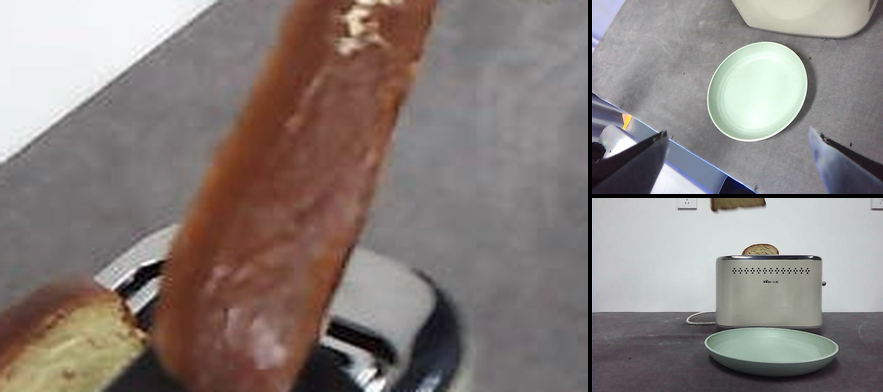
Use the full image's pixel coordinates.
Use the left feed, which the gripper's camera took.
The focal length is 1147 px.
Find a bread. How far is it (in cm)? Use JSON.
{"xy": [287, 256], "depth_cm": 11.0}
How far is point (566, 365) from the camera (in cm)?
63.0
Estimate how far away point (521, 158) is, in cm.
79.4
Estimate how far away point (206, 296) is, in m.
0.109
